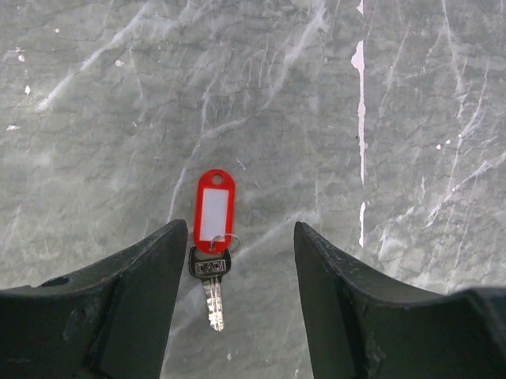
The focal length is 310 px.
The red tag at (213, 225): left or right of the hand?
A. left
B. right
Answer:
A
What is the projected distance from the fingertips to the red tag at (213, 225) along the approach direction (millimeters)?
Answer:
17 millimeters
